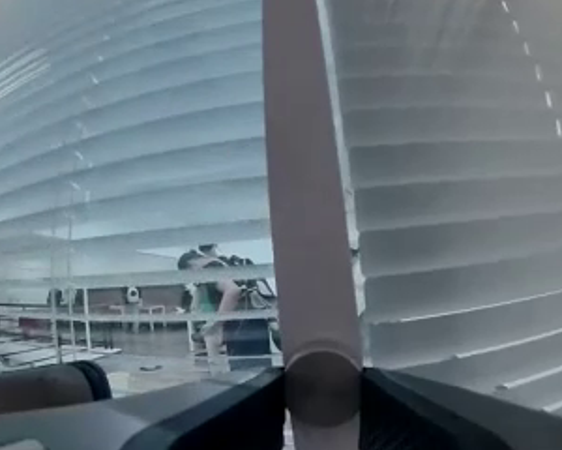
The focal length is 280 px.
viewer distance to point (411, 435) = 68 mm
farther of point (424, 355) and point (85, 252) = point (85, 252)
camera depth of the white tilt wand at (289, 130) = 125 mm
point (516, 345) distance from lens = 112 mm
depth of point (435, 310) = 125 mm
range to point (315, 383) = 102 mm
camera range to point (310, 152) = 121 mm
